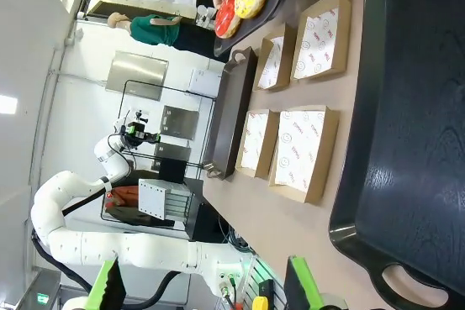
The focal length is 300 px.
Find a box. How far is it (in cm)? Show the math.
Pixel: (309, 127)
Opposite edges: (294, 199), (311, 105)
Span in pixels = √((311 - 294)² + (199 - 105)²) = 96 px
Actual span ≈ 15.1 cm
Depth = focal length × actual span / span in pixels = 300 × 15.1 / 96 = 47.2 cm
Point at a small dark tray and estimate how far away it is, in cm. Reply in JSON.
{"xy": [221, 124], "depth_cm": 102.1}
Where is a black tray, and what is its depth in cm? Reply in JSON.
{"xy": [398, 211], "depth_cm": 26.9}
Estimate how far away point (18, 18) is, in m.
2.449
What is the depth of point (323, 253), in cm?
39.6
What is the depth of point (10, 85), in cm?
272.9
